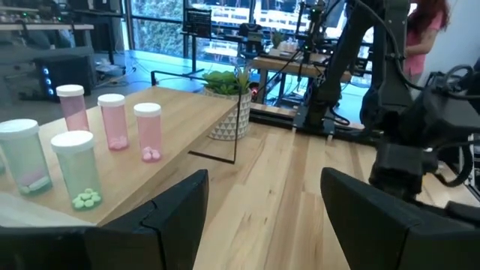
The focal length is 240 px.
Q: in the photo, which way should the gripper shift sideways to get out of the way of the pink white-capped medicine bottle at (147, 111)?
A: Right
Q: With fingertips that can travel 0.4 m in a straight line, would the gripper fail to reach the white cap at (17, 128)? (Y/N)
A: N
